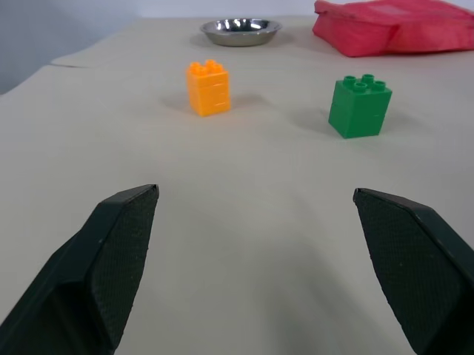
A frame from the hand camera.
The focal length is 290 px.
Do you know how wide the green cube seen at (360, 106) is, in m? 0.044 metres
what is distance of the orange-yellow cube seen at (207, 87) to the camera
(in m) 0.267 metres
